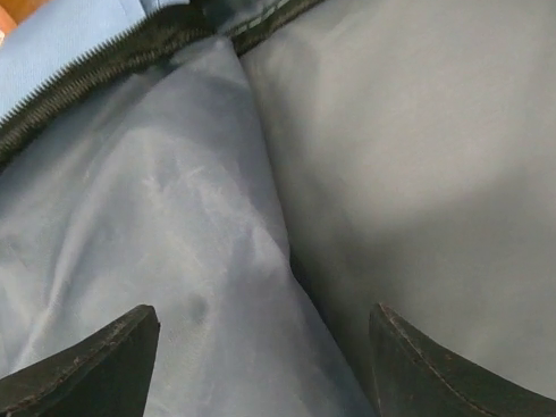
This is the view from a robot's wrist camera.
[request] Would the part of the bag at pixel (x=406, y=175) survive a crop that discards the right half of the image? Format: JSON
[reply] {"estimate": "no"}
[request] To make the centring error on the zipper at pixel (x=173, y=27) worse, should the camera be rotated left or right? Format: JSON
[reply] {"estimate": "right"}
